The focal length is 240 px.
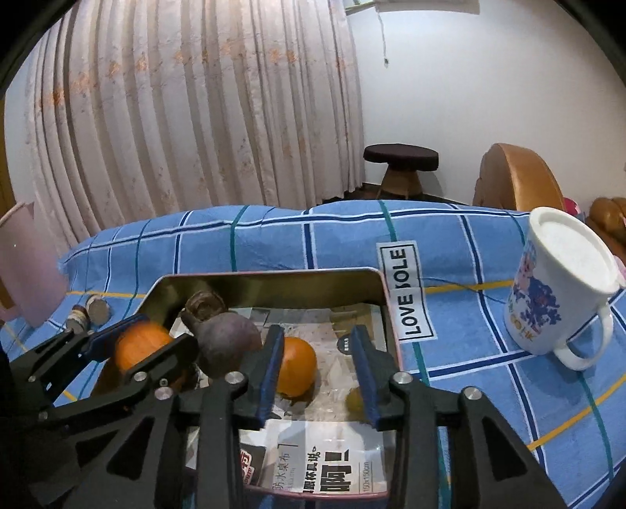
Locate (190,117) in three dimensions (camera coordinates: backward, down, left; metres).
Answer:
(-0.856, -0.719, 0.593)

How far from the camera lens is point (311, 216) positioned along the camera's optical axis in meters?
0.228

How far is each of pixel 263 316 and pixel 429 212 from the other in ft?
0.603

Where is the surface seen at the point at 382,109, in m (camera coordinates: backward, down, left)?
(-1.843, -1.517, -0.629)

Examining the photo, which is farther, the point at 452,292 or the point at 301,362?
the point at 452,292

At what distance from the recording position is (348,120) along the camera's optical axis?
72.26 inches

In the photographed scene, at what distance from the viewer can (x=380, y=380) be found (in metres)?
0.078

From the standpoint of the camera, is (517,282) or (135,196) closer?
(517,282)

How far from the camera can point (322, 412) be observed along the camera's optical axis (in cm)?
13.5

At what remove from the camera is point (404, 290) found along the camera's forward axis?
200mm

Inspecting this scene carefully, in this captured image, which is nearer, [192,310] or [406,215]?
[192,310]

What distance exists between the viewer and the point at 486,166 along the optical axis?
1.191 m

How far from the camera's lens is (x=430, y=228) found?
0.203 metres

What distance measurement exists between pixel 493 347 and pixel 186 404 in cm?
21.2

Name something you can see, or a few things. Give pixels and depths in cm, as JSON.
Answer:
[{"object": "small yellowish fruit", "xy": [354, 399], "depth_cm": 13.9}, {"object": "dark purple fruit", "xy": [229, 345], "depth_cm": 13.3}]

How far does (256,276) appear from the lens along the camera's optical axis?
18.7 centimetres

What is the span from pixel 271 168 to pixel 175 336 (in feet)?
4.384

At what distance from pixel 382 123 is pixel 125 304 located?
7.862 feet
